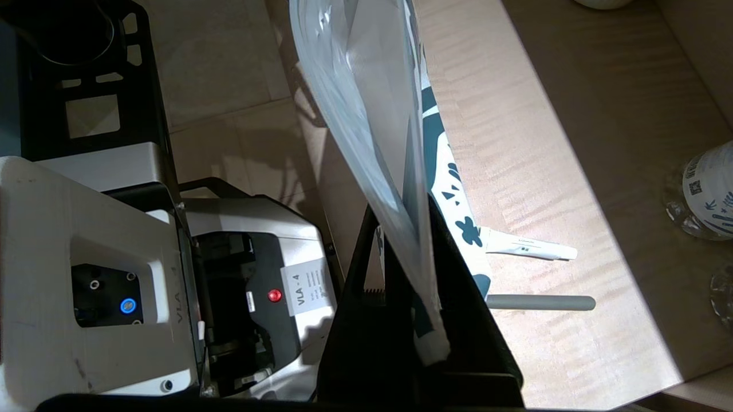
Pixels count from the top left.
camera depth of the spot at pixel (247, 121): 113 cm.
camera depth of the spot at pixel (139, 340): 30 cm.
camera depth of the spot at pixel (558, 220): 30 cm.
